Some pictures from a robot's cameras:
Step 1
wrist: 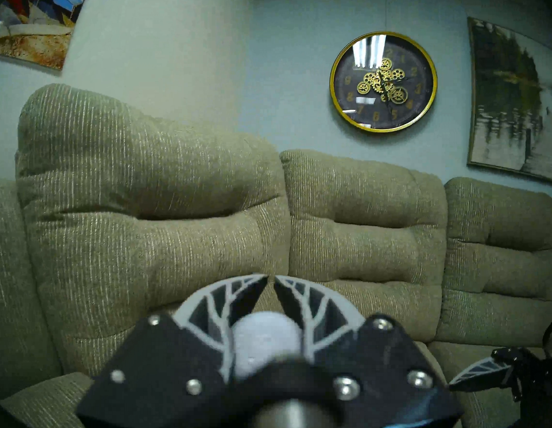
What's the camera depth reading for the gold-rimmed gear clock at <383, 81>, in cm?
roughly 125.7 centimetres

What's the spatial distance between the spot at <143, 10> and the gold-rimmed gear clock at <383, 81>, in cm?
roughly 125.0 centimetres

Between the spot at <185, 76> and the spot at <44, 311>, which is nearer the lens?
the spot at <44, 311>

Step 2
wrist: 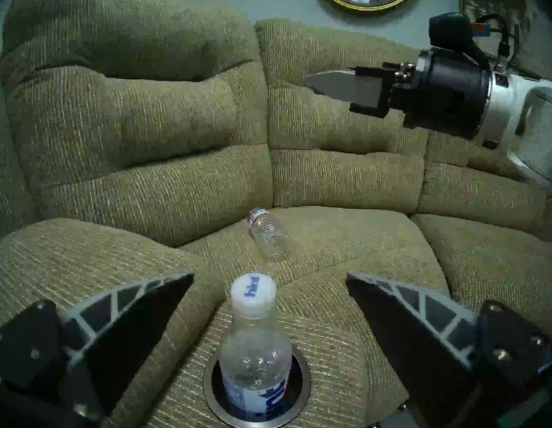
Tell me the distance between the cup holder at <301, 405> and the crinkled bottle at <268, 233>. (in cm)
roughly 38.4 centimetres

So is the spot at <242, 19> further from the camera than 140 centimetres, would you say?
no

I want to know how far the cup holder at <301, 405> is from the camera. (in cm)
roughly 20.0 centimetres

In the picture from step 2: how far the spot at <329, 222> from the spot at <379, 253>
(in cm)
roughly 18.0 centimetres

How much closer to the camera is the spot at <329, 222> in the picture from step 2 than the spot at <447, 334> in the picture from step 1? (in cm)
11.7 centimetres

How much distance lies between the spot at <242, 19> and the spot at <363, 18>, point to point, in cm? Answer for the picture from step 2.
roughly 85.4 centimetres

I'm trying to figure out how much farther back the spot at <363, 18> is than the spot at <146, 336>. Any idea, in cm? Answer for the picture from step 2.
roughly 102.6 centimetres

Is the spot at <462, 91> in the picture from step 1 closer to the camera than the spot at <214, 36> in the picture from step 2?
no

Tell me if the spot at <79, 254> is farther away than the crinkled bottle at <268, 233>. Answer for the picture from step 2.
no

